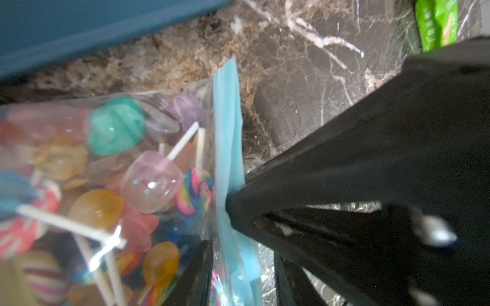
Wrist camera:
move to the blue tray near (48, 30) in tool frame (meters):
0.074 left; 0.098 up; 0.015 forward
Fingers up or down in cam image for the ziploc bag near (230, 176):
up
